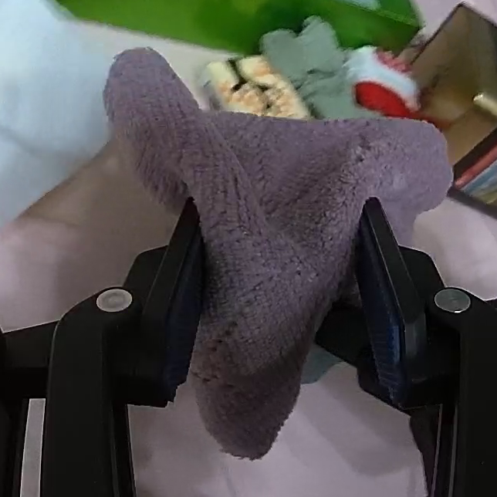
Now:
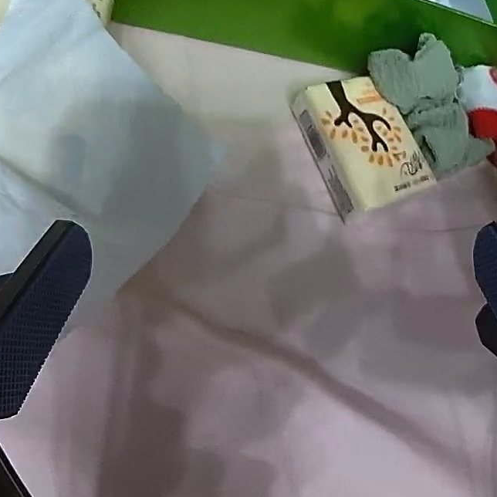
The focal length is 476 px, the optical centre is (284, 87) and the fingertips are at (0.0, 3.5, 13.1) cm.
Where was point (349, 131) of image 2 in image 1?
[244, 97]
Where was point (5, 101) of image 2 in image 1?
out of view
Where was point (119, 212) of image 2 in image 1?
[46, 142]
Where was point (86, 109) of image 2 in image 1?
[24, 61]
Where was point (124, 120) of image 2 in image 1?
[54, 73]
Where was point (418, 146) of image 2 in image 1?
[308, 110]
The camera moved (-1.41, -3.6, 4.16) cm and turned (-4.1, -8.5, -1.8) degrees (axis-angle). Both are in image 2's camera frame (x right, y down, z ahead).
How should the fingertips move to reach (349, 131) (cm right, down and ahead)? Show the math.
In image 1: (244, 97)
Lens distortion: small
Corrected for the turn = (244, 97) rotated by (4.1, 8.5, 1.8) degrees = (315, 63)
Parallax in y = 63 - 131 = -68 px
Pixels from centre = 63 - 87 = -24 px
Depth = (focal length * move down - pixels from centre * move ahead) / parallax = (476 * (-3.6) - (-24) * 4.16) / (-68) = (-1713.6 - (-99.84)) / (-68) = -1613.76 / (-68) = 23.7 cm
Right of the camera = (x - centre x) * depth / focal length = (349 - 284) * 23.7 / 476 = 3.2 cm
Down from the camera = (y - centre y) * depth / focal length = (131 - 87) * 23.7 / 476 = 2.2 cm
From the fingertips = (right, down, depth) - fingertips = (3.2, 2.2, 23.7) - (0.0, 3.5, 13.1) = (3.2, -1.3, 10.6) cm
Would the fingertips close on that exact spot? no
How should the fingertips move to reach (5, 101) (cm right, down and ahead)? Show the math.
In image 1: out of view, so can't triangulate
Depth ~ 14.4 cm
Right of the camera ~ -9.6 cm
Down from the camera ~ 0.5 cm
From the fingertips = (right, down, depth) - fingertips = (-9.6, 0.5, 14.4) - (0.0, 3.5, 13.1) = (-9.6, -3.0, 1.3) cm
Would the fingertips close on that exact spot? no
